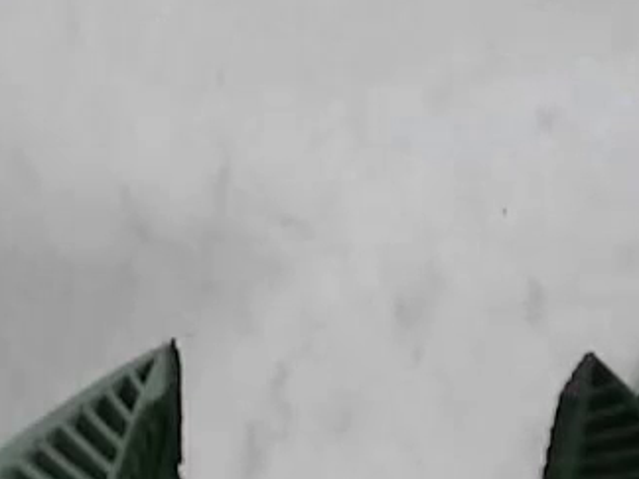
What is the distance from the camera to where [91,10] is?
0.731 feet

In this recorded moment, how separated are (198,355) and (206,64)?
7.3 centimetres

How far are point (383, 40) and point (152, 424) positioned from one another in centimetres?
14.4

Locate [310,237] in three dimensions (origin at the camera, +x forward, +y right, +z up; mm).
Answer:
(211, -2, 0)

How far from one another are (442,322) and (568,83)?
0.227ft

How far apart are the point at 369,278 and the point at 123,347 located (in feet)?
0.194

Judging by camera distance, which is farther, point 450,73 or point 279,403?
point 450,73

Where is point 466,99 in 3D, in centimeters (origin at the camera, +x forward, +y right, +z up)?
(22.4, 3.6, 3.5)

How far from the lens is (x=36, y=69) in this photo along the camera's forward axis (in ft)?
0.712

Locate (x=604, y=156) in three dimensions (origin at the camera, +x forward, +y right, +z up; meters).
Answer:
(0.222, 0.068, 0.020)

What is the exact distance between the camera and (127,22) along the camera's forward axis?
22.3 centimetres

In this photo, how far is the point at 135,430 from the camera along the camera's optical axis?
103 mm

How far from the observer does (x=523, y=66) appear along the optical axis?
227 millimetres

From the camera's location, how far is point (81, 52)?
219 mm

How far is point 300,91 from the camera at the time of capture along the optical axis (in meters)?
0.221

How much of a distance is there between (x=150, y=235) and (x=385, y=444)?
0.234ft

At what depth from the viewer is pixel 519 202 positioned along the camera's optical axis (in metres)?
0.217

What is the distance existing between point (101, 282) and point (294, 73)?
0.232 feet

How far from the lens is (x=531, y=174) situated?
22.0 centimetres

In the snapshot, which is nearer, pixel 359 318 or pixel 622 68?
pixel 359 318

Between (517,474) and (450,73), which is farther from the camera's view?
(450,73)
